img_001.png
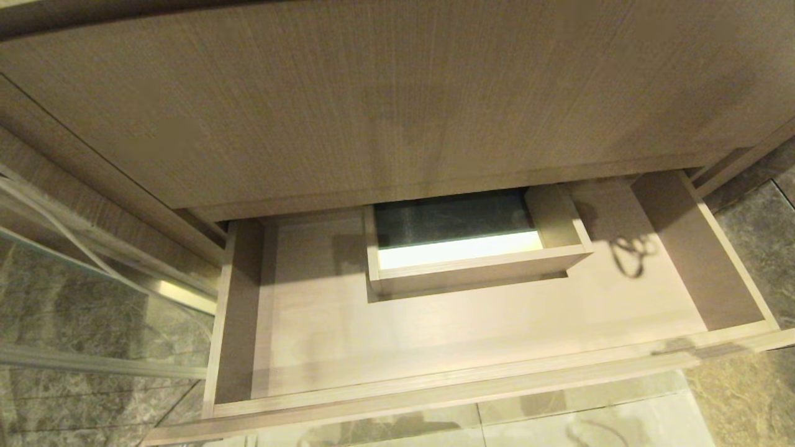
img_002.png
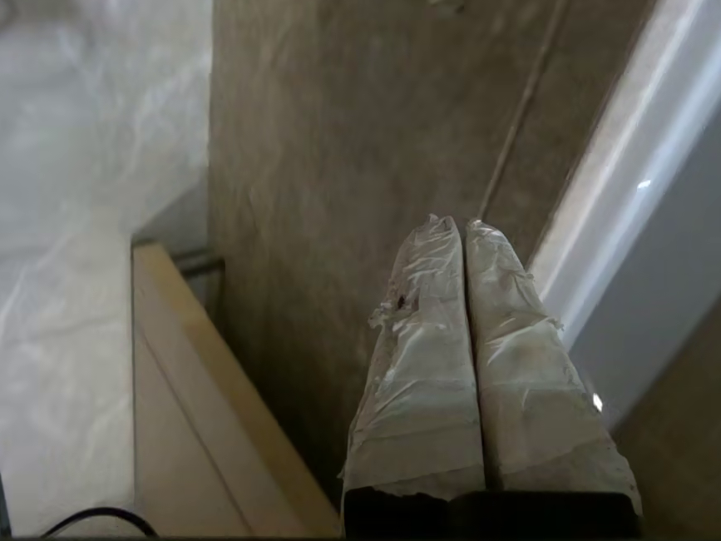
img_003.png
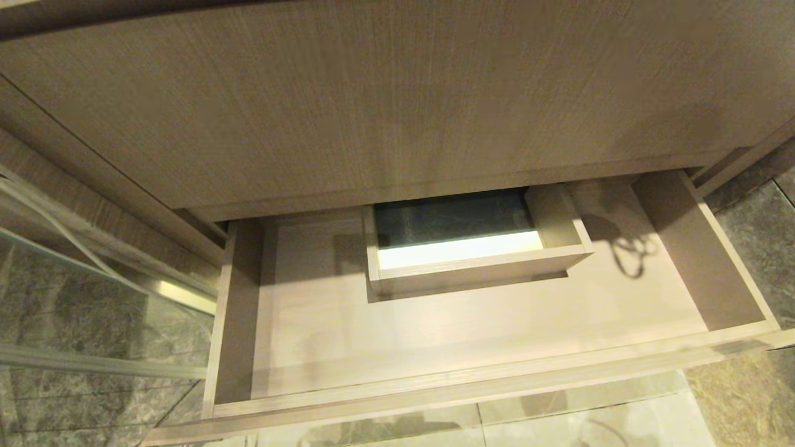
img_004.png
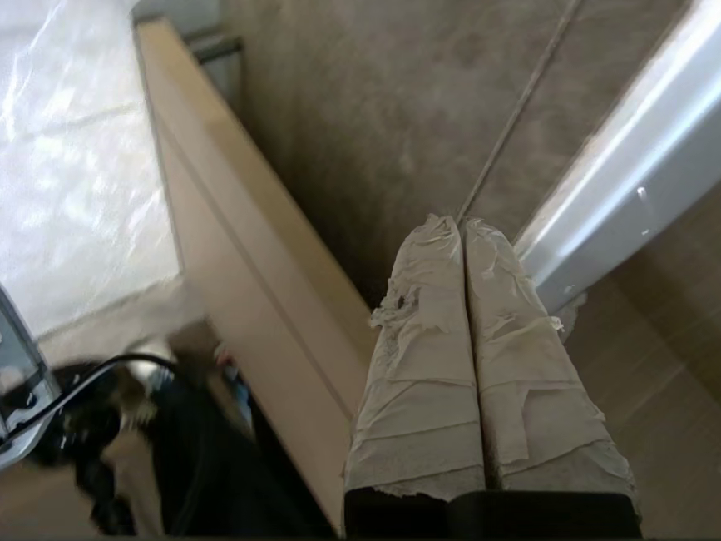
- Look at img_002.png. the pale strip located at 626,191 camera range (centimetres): 38.8
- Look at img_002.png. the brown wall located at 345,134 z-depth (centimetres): 56.9
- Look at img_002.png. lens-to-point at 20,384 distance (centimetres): 94.6
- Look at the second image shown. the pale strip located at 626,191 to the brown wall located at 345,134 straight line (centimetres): 29.4
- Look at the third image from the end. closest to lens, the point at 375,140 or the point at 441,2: point at 441,2
